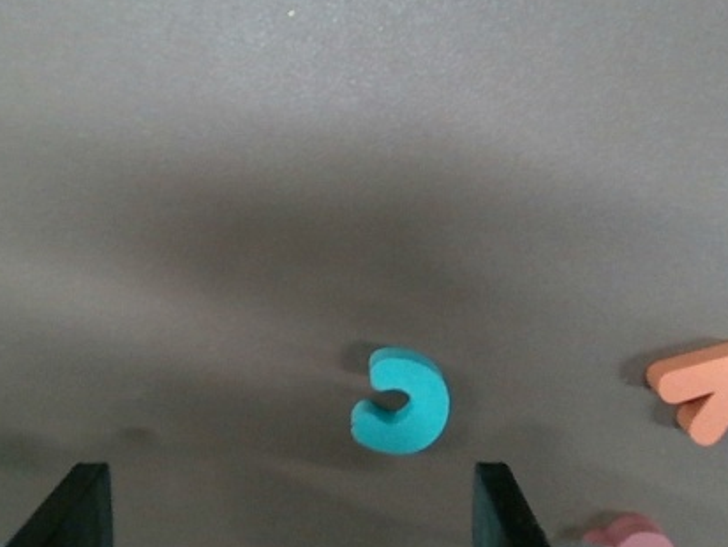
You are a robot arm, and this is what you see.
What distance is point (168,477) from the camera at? ~174 millimetres
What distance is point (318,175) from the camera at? ~156 millimetres
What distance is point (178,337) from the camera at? ~165 millimetres
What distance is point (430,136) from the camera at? ~155 millimetres
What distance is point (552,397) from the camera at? ~174 millimetres
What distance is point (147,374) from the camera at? ~167 millimetres
